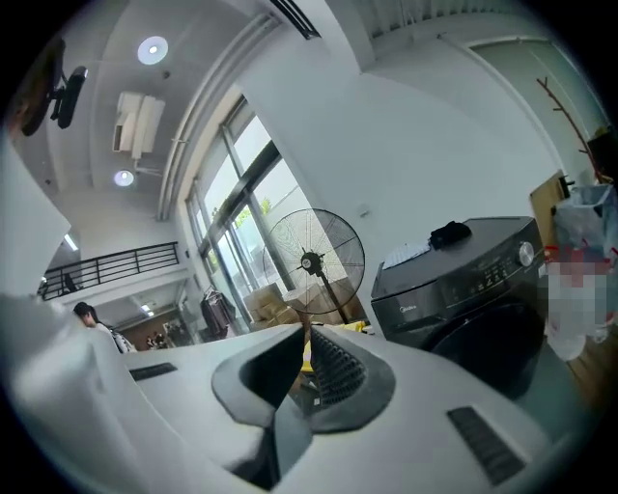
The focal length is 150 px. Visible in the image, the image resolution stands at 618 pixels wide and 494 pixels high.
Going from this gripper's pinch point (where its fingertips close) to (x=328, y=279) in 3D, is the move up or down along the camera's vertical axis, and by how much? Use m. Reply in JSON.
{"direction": "down", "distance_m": 0.177}

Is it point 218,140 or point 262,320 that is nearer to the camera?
point 262,320

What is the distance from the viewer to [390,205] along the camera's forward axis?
1.020 metres

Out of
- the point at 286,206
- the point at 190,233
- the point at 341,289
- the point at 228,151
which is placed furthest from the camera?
the point at 190,233

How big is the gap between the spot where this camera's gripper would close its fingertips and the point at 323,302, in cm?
107.8

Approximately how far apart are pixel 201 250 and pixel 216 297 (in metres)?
1.597

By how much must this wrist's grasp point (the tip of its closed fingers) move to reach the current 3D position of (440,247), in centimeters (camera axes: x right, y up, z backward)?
(56.9, 6.2, -39.5)

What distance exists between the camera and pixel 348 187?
3.794 ft

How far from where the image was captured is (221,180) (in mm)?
2673

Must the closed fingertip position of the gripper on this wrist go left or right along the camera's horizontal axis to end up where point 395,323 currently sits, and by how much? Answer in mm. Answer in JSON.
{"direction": "right", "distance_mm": 281}

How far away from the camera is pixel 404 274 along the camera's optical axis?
0.497 metres

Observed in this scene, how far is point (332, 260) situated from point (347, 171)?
0.769m

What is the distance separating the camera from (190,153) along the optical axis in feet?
8.502

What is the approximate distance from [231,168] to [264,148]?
1058 millimetres

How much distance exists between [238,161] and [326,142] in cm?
192.6

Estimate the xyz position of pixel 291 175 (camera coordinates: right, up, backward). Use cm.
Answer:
(-24.5, 98.8, -180.0)

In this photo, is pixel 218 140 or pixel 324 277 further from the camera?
pixel 218 140

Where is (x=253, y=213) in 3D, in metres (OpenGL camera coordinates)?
(-0.895, 0.572, -2.204)

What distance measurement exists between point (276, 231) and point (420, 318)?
3.384 feet

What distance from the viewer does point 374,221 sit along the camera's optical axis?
3.623 feet

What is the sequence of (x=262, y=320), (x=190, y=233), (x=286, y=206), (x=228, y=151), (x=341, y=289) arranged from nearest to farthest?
(x=341, y=289) → (x=262, y=320) → (x=286, y=206) → (x=228, y=151) → (x=190, y=233)

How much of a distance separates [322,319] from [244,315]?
2.236 metres

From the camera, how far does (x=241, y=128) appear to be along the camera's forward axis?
218.2 cm

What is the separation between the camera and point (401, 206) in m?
0.984

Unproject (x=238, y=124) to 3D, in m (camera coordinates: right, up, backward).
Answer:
(-1.438, 2.509, -2.223)

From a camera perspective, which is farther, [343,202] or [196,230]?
[196,230]

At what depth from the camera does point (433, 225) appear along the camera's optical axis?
0.887 metres
